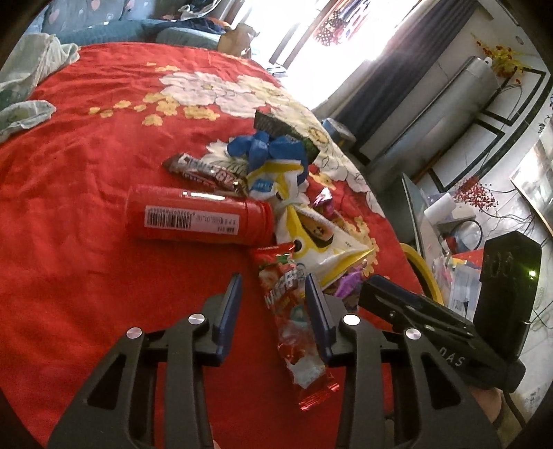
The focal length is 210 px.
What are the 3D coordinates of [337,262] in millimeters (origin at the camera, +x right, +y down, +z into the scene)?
(44, 26, 147)

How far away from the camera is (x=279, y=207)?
0.155m

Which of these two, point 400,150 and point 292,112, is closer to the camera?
point 292,112

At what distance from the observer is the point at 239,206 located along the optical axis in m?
0.131

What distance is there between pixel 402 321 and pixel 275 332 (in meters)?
0.084

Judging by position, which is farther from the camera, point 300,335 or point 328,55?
point 328,55

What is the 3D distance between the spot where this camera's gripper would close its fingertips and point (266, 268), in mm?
11

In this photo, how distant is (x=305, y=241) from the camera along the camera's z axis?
0.467 feet

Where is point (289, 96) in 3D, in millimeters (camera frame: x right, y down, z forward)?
(31, -274, 385)

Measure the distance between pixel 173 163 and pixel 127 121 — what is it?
82 mm

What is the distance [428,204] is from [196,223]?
4.717ft

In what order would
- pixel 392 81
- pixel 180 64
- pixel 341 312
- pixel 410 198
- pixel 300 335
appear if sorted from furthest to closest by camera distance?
pixel 392 81 → pixel 410 198 → pixel 180 64 → pixel 300 335 → pixel 341 312

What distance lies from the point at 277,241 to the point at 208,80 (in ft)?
0.973

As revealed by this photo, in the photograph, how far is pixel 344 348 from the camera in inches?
2.51

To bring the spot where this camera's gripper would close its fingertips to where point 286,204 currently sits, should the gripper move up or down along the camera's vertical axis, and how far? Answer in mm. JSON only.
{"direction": "up", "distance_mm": 51}

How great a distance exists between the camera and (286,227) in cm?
15.1

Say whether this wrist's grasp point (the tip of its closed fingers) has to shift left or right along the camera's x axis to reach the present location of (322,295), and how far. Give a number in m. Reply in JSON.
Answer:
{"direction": "right", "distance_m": 0.022}

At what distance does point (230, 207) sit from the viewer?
127mm

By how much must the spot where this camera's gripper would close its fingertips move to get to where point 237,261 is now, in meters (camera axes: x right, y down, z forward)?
(-0.024, -0.012, 0.006)

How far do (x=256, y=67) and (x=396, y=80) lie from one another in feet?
5.607

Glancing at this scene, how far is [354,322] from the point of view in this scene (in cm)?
7.3

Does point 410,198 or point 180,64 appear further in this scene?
point 410,198

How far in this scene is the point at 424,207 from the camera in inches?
41.14

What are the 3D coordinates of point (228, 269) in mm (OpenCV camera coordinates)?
(-29, 27, 130)

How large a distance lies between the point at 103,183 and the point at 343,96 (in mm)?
2100

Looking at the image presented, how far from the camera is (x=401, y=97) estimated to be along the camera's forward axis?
57.31 inches

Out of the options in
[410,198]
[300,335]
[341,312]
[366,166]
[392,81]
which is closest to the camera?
[341,312]
